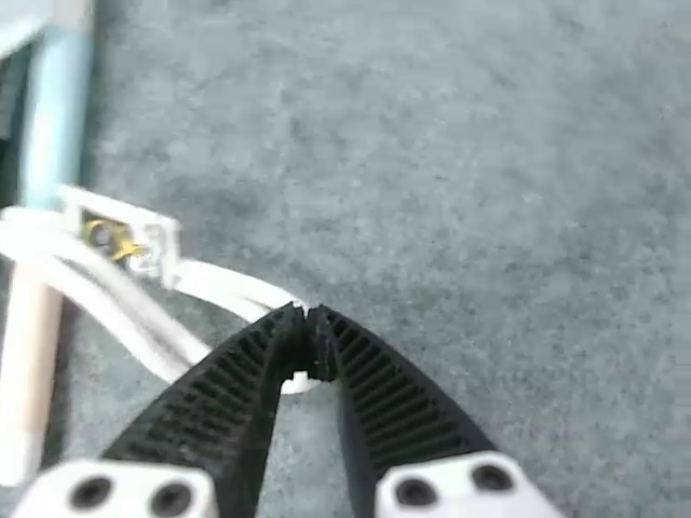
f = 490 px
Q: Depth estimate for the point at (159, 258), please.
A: It's roughly 14 centimeters from the lens.
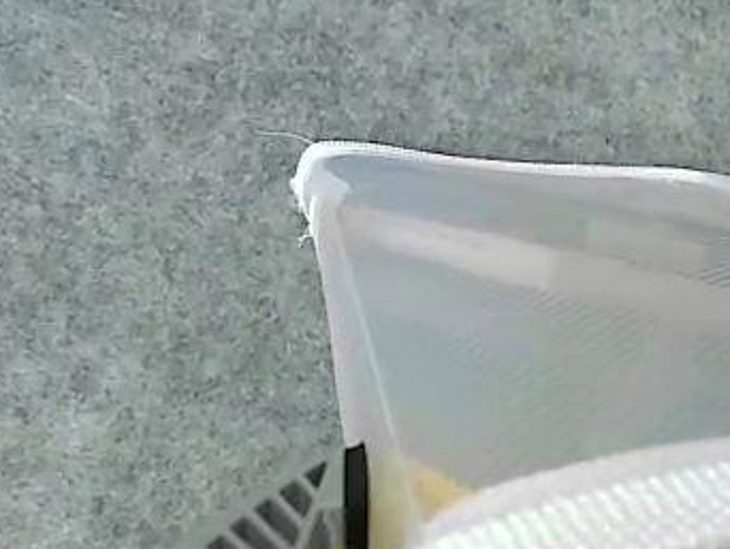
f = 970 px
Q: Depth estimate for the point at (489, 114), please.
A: It's roughly 30 centimeters from the lens.
